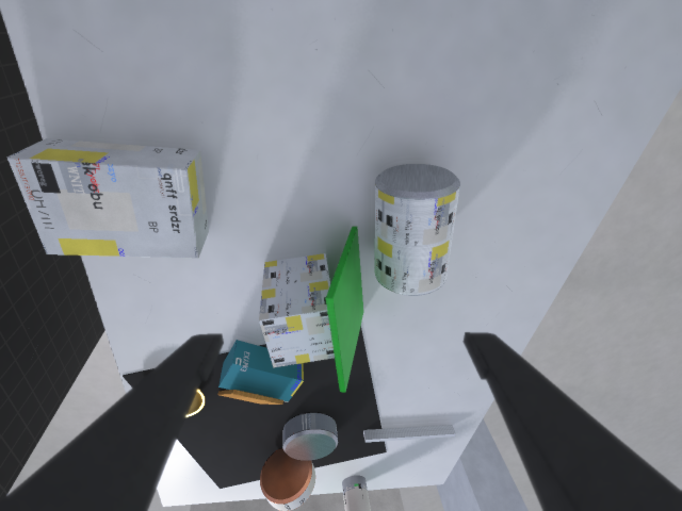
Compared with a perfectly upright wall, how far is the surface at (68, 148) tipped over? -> about 0 degrees
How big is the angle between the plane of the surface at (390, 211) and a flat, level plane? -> about 52 degrees
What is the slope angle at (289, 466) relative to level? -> about 90 degrees
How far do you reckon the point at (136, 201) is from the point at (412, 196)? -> about 9 in
